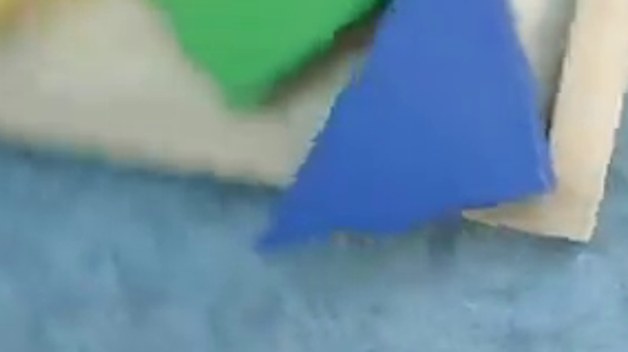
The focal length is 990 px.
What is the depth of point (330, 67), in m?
0.163
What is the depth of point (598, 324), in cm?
17.4
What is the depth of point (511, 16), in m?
0.146
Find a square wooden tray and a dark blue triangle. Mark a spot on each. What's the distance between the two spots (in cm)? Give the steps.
Square wooden tray: pixel (85, 74), depth ≈ 16.1 cm
Dark blue triangle: pixel (434, 133), depth ≈ 14.9 cm
Difference in the image plane ≈ 5.8 cm
Depth difference = 16.1 - 14.9 = 1.2 cm
Total distance = √(difference in the image plane² + depth difference²) = √(5.8² + 1.2²) = 5.9 cm
